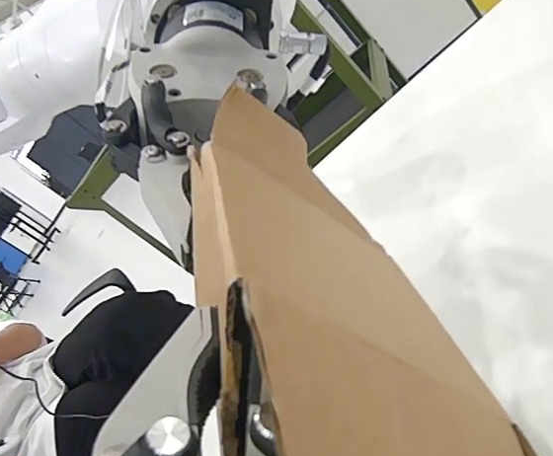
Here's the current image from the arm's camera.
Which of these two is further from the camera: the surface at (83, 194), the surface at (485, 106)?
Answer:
The surface at (83, 194)
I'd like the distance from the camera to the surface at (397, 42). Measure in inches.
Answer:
Approx. 51.6 in
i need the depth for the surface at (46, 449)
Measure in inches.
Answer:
Approx. 30.4 in
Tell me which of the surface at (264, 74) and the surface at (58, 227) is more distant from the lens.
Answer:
The surface at (58, 227)
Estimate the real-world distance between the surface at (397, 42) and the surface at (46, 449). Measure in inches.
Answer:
Approx. 49.5 in
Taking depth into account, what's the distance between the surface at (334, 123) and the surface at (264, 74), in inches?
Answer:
Approx. 33.9 in
